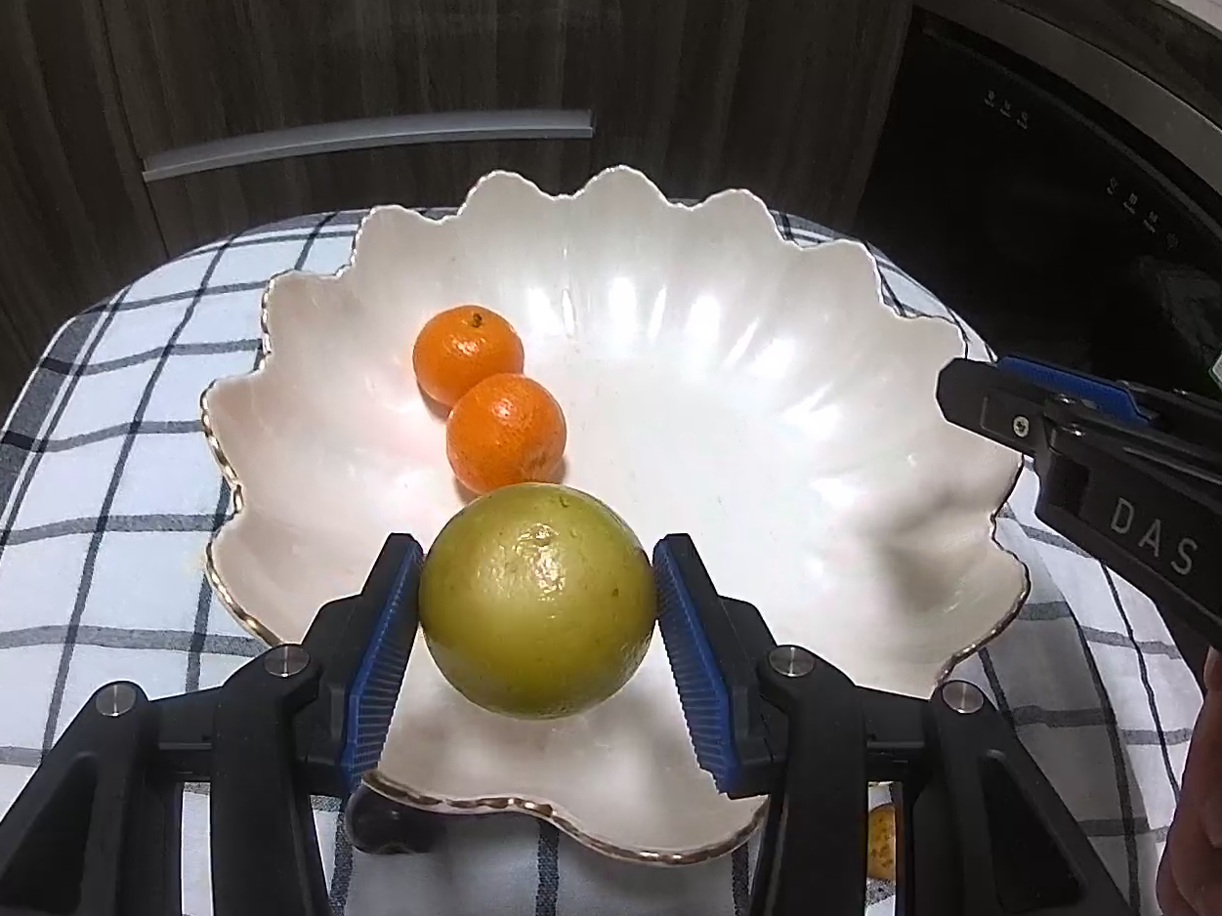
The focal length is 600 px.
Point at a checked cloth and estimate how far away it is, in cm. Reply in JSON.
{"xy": [74, 583], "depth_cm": 18.3}
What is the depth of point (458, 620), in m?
0.096
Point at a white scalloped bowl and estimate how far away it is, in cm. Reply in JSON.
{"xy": [737, 380], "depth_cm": 27.0}
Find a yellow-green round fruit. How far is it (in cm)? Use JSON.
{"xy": [535, 583], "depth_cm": 9.5}
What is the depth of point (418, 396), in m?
0.252
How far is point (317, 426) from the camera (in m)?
0.213
